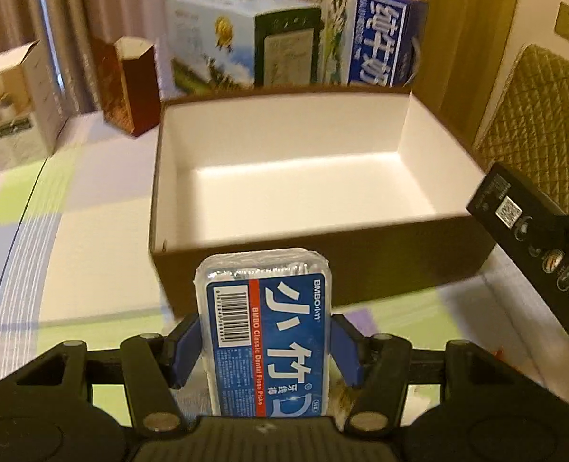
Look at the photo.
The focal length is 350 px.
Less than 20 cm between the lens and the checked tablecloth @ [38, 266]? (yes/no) no
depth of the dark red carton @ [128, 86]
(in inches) around 18.3 in
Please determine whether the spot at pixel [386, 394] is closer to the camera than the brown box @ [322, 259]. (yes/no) yes
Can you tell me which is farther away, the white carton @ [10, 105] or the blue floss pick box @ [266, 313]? the white carton
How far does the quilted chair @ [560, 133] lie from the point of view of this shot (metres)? around 0.620 m
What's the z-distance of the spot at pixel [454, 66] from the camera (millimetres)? around 759 mm
